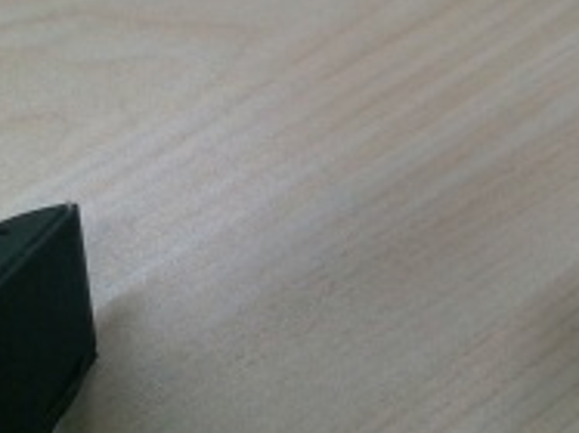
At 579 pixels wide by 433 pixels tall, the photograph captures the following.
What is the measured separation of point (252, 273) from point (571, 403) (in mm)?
55

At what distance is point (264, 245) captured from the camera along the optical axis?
0.114 m

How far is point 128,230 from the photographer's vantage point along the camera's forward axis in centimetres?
11.5

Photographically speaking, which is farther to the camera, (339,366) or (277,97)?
(277,97)

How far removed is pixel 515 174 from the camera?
0.399 feet

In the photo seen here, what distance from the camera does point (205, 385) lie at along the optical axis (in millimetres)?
103

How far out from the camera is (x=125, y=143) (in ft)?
0.402

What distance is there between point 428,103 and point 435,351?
49 mm

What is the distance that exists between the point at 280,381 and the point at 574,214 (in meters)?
0.060

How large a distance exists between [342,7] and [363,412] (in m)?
0.082

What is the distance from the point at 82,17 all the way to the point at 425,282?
0.086m

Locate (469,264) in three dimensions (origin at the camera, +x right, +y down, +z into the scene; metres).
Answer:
(0.031, 0.008, 0.113)

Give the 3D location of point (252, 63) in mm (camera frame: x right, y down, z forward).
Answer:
(-7, -30, 132)

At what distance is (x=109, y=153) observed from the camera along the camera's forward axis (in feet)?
0.399

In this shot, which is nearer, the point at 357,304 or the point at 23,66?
the point at 357,304

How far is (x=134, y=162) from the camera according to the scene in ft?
0.397

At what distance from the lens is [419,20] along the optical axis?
13.8cm

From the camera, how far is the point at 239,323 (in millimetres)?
108

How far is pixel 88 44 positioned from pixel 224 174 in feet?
0.132

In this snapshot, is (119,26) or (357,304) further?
(119,26)

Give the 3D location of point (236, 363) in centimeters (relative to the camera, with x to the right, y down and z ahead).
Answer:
(-0.8, 2.3, 10.5)
